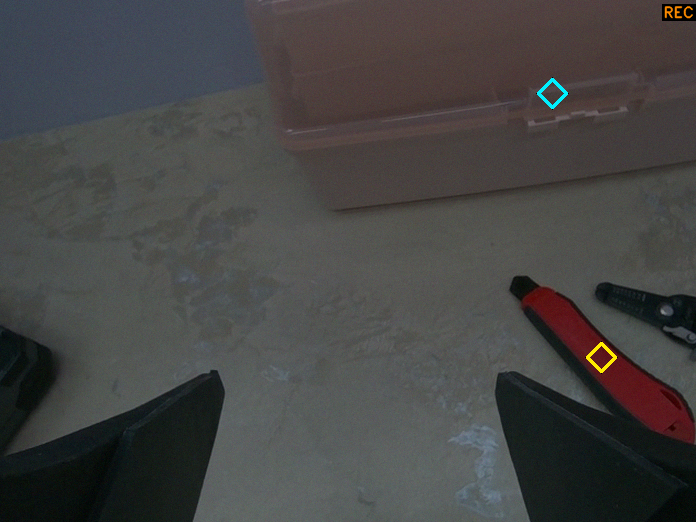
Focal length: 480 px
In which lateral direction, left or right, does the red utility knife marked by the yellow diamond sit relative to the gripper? Right.
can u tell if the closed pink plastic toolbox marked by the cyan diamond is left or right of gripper Right.
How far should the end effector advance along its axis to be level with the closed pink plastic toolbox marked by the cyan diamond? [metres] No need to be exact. 0.22 m.
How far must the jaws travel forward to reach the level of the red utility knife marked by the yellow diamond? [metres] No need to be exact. 0.12 m.
